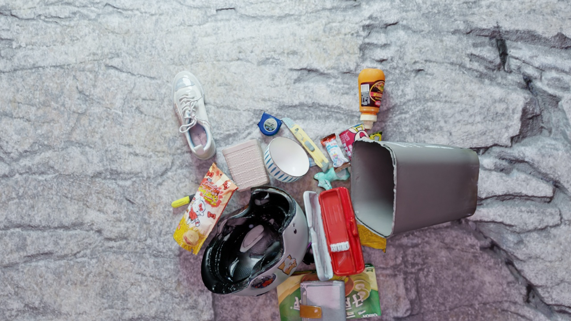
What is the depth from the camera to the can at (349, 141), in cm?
100.6
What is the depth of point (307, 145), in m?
1.029
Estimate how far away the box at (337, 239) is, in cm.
92.0
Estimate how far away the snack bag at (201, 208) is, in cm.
100.5
